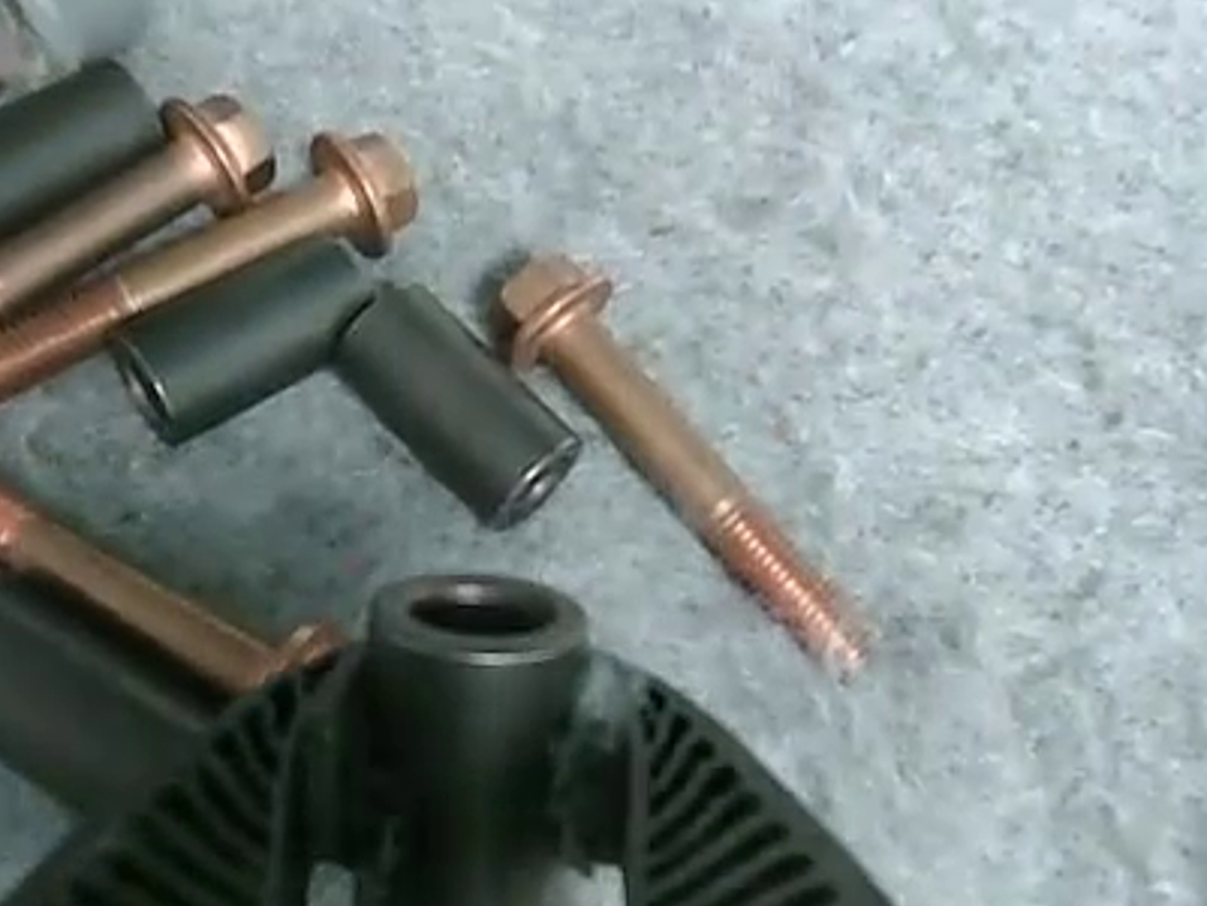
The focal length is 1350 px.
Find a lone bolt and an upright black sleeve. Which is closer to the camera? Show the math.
Lone bolt: pixel (672, 443), depth ~ 18.9 cm
Upright black sleeve: pixel (462, 609), depth ~ 12.8 cm
Compare the depths: 12.8 < 18.9
Answer: upright black sleeve
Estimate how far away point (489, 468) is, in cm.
17.7
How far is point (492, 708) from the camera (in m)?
0.113
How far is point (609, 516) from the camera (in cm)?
19.0
